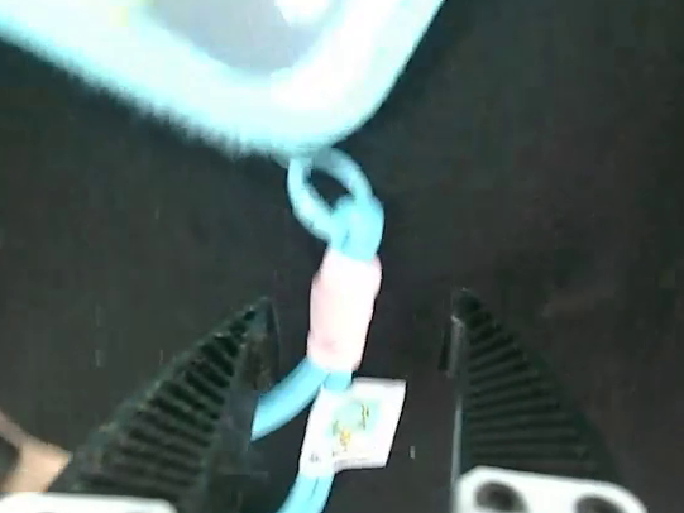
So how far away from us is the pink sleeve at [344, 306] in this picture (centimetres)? 14.3 centimetres
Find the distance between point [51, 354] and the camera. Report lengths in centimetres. 15.9 centimetres
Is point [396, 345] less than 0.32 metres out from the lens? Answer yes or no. yes
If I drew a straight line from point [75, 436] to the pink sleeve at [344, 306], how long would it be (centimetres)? 9.4 centimetres
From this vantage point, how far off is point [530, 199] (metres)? 0.141 metres
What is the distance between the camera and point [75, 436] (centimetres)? 17.1 centimetres
